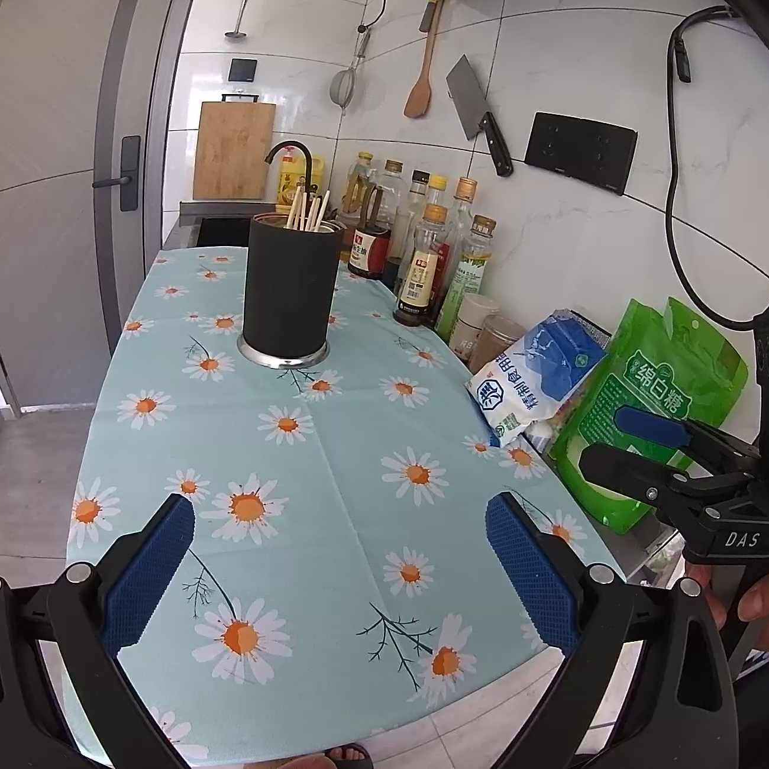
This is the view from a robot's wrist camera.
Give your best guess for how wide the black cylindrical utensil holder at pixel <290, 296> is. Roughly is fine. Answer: Around 10cm across.
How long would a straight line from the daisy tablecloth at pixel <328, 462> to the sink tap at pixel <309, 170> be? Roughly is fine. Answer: Looks like 103cm.
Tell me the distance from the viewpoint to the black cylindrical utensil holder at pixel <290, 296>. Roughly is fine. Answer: I'd say 38cm.
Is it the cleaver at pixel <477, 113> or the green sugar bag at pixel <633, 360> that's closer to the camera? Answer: the green sugar bag
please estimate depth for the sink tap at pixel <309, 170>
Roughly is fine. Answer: Looks like 100cm.
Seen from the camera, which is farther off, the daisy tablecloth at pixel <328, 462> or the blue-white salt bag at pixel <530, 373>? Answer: I think the blue-white salt bag.
